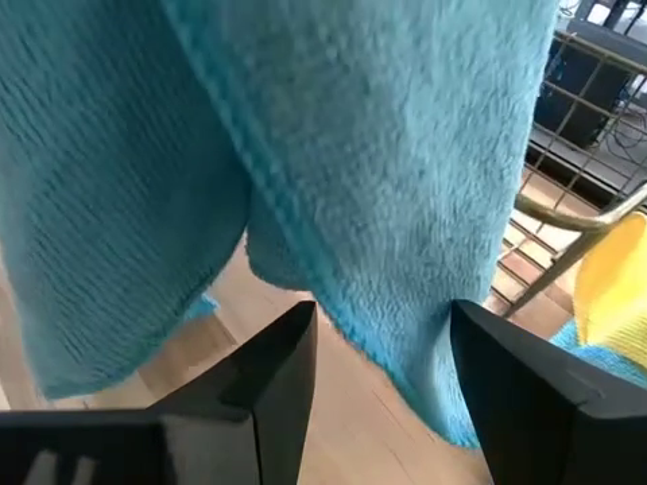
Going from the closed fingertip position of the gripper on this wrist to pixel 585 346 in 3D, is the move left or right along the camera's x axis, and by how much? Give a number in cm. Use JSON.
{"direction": "right", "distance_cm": 12.3}

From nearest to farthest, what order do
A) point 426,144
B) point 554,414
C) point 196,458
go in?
point 196,458, point 554,414, point 426,144

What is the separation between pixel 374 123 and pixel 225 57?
0.084 ft

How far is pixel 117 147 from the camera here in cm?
7.2

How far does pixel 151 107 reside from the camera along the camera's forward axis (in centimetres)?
7.1

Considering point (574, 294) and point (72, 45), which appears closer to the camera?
point (72, 45)

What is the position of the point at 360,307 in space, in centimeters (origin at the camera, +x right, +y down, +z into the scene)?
(0.8, 1.3, 8.8)

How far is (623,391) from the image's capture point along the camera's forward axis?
0.06m

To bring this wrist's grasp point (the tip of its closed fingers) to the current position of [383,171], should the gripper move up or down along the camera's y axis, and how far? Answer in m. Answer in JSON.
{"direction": "up", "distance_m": 0.032}

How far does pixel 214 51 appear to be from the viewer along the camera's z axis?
0.06 m

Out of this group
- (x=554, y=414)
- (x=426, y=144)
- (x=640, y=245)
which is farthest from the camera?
(x=640, y=245)

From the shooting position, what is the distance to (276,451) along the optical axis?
0.225ft

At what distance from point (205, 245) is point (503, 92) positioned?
68 mm

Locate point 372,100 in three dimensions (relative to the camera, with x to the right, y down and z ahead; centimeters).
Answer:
(0.8, -2.3, 7.1)

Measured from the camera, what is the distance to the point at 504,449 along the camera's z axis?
0.08m

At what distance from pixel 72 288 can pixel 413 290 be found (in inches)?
2.63

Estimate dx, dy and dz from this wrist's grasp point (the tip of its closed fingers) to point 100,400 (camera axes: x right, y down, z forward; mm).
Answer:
(-110, 48, 79)

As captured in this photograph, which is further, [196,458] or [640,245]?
[640,245]

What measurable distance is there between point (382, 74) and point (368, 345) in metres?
0.05

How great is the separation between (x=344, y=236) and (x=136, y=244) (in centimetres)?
3.8

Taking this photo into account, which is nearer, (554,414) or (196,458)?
(196,458)

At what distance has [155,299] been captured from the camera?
8.8 cm

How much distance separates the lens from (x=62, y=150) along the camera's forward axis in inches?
2.75

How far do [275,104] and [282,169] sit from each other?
1.0cm

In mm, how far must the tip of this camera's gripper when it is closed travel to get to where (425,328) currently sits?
11

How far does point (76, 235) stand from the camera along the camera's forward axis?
3.03 inches

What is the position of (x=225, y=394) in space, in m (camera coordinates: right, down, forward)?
(-0.014, 0.021, 0.062)
